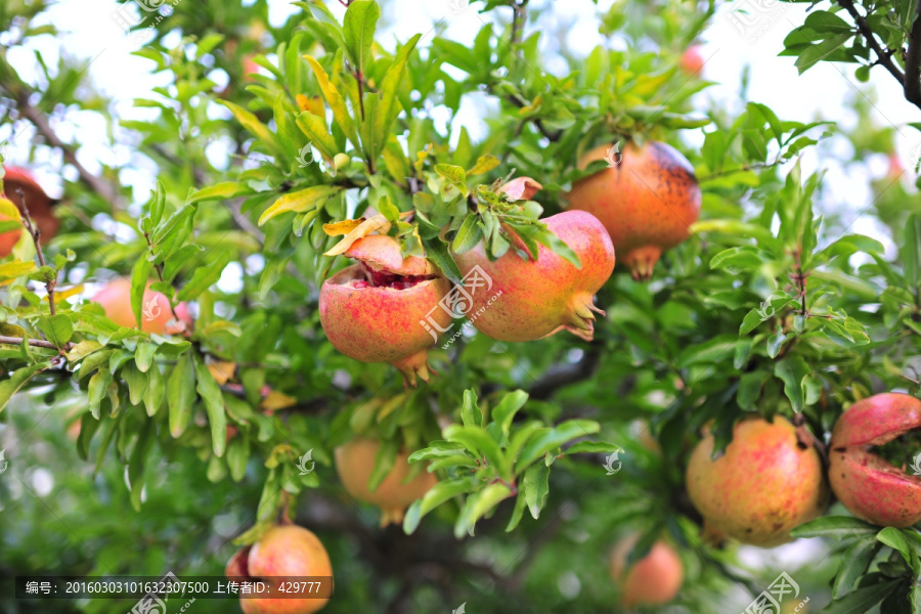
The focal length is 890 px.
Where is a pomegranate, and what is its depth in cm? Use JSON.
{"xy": [542, 284], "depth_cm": 42.4}
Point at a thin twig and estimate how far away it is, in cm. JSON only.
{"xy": [37, 246], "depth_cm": 45.4}
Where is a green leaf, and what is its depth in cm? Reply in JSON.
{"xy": [212, 405], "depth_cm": 48.3}
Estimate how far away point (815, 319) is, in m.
0.449
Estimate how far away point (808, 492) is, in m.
0.497
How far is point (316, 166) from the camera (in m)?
0.472
